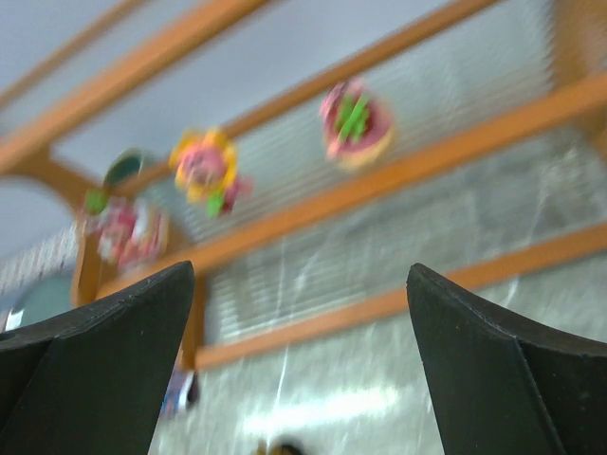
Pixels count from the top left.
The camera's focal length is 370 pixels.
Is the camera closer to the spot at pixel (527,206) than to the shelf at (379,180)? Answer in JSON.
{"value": false}

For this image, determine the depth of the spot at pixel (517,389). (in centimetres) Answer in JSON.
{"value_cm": 6.8}

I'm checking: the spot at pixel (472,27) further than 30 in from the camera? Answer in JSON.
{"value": false}

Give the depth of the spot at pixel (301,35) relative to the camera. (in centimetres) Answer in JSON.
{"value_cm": 50.0}

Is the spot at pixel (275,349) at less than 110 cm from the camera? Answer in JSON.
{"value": true}

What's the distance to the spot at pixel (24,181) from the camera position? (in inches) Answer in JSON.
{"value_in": 13.1}

